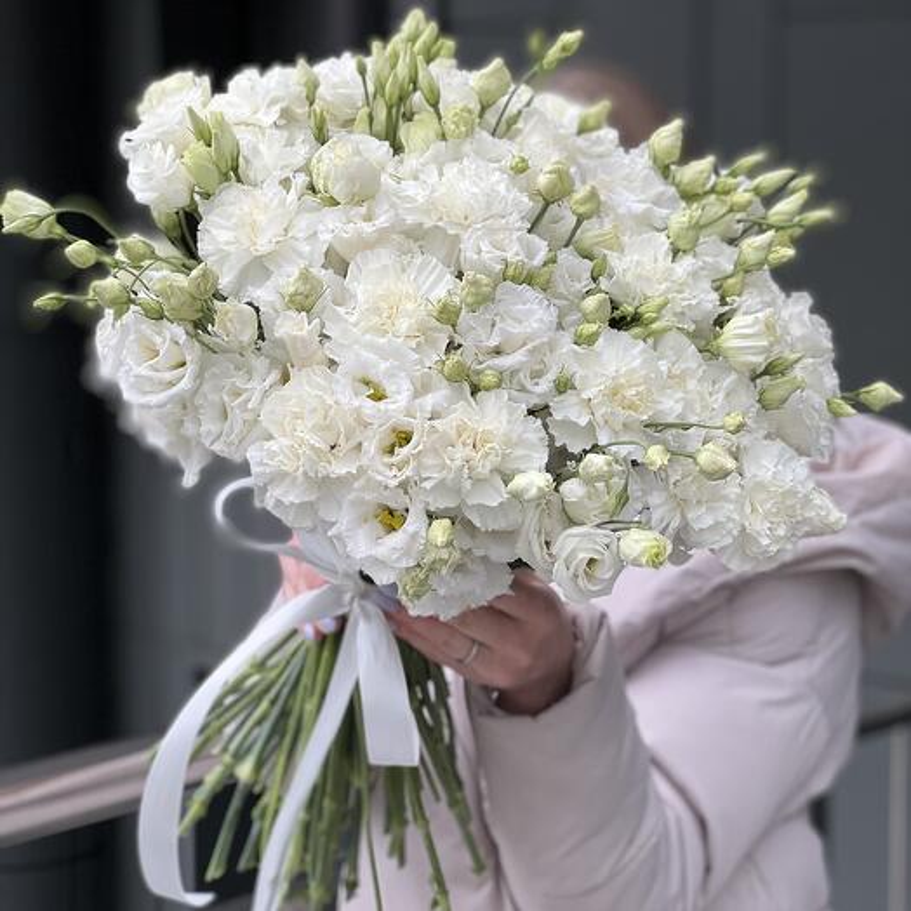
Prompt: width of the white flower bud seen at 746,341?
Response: Maybe 0.1 ft.

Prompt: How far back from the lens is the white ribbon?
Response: Looks like 5.8 ft.

